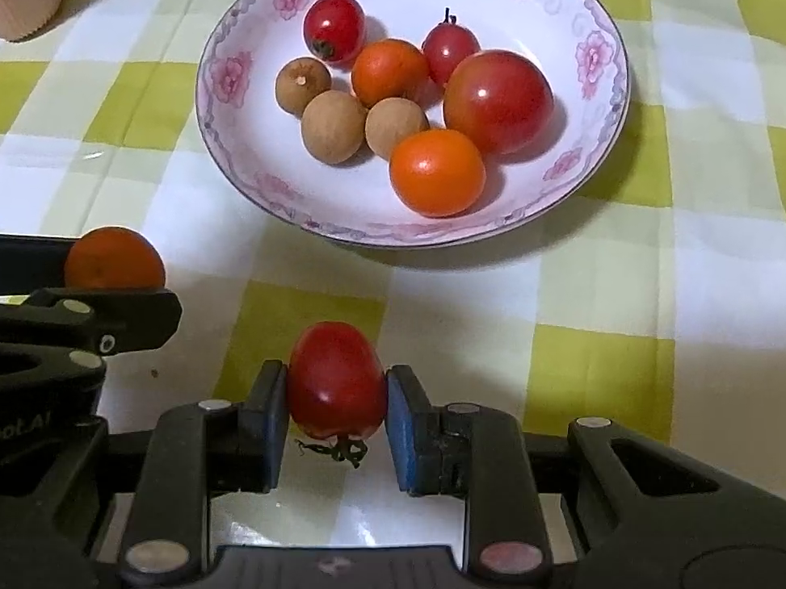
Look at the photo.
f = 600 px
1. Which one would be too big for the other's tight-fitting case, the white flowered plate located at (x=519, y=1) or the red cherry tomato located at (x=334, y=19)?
the white flowered plate
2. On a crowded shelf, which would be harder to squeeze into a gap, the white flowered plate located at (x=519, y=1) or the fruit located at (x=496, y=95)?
the white flowered plate
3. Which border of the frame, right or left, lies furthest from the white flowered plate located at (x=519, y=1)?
left
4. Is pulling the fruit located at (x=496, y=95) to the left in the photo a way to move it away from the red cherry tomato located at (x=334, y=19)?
no
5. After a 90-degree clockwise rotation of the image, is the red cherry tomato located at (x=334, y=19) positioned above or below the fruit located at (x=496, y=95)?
above
